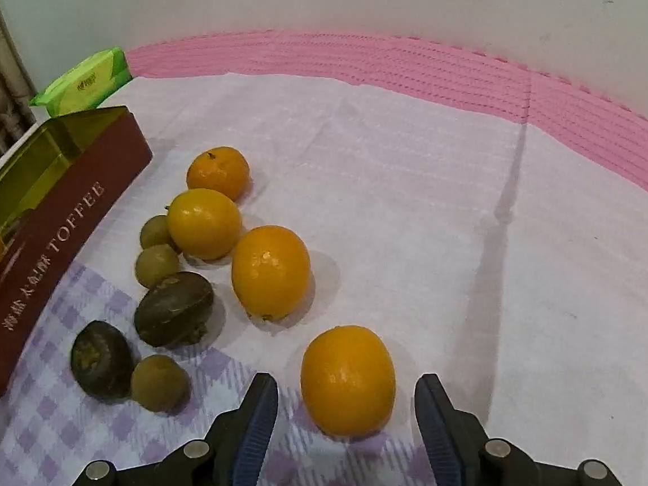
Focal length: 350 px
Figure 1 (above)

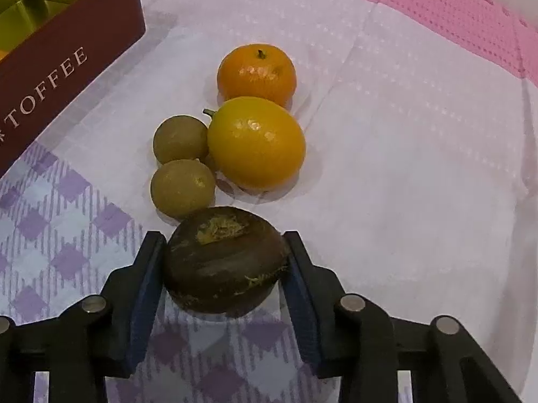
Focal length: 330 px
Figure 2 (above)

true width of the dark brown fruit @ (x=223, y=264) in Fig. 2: 3.6 cm
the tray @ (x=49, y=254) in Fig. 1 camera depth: 16.7 cm
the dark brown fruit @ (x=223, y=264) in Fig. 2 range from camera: 9.2 cm
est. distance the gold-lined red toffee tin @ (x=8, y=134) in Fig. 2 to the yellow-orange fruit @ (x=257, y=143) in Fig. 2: 12.3 cm
